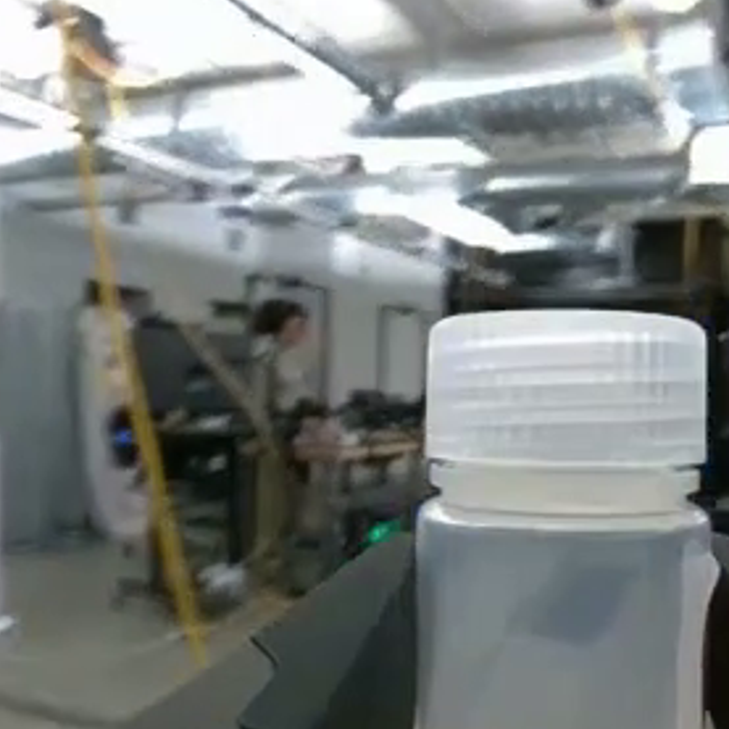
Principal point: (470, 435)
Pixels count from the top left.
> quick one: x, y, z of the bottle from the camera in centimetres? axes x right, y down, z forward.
[1.0, 1.4, 9.2]
